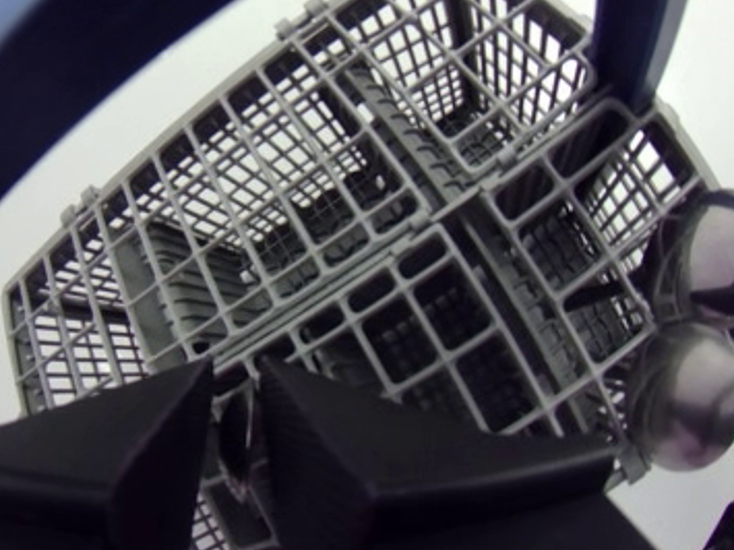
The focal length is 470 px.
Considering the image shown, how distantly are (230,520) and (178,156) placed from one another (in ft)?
0.362

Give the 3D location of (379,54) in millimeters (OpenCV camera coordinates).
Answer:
(13, -125, 251)

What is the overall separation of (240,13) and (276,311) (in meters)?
0.265

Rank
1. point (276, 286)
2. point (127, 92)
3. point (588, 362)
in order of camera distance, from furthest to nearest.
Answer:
point (127, 92), point (276, 286), point (588, 362)

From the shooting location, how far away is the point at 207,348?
119 mm

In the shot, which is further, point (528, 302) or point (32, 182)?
point (32, 182)

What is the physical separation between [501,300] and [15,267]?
379 mm

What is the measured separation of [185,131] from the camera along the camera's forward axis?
13.2 centimetres

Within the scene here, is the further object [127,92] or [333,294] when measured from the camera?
[127,92]

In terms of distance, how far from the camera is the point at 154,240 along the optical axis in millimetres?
133

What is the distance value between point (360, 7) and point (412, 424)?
0.386ft

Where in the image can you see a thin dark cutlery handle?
(240, 443)

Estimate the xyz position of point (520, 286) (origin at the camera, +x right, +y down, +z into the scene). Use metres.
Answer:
(0.035, 0.003, 0.104)

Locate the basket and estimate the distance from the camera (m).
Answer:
[422, 228], 0.109 m

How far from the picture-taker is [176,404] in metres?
0.068

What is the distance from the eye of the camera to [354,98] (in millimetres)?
126

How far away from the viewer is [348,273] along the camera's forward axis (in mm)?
111

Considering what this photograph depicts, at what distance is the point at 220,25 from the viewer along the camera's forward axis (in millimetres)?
289

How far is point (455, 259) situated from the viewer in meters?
0.106
